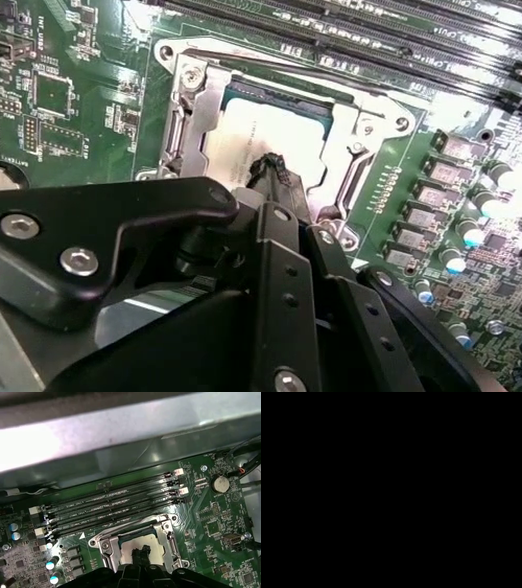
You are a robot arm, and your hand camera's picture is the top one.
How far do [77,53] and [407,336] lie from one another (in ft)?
0.515

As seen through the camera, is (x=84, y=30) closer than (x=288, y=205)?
No

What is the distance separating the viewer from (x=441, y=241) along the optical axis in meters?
0.184

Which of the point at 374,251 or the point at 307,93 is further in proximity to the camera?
the point at 374,251

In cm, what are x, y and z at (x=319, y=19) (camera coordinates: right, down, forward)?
(2.0, -6.2, 14.9)

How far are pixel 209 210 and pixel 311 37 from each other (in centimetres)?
8.2

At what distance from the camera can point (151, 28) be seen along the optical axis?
0.159 metres

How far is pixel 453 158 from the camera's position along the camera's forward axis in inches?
6.49

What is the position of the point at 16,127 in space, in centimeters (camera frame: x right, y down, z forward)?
(-11.0, -3.1, 18.2)

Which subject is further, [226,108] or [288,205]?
[226,108]

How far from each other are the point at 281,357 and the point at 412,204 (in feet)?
0.407

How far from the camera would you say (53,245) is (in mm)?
72

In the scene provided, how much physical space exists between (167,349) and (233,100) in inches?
4.32

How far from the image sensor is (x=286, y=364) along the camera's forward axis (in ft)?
0.221

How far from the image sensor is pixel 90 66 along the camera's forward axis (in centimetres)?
16.7

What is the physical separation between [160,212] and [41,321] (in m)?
0.037

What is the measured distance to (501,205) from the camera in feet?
0.545

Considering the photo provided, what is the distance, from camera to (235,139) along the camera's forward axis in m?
0.165

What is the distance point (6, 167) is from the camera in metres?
0.187

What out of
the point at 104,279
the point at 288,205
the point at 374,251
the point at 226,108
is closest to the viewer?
the point at 104,279

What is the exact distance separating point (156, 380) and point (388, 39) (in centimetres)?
13.6

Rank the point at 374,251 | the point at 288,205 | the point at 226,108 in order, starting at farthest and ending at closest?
the point at 374,251, the point at 226,108, the point at 288,205

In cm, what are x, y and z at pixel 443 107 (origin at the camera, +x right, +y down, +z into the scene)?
(6.9, -3.4, 16.0)
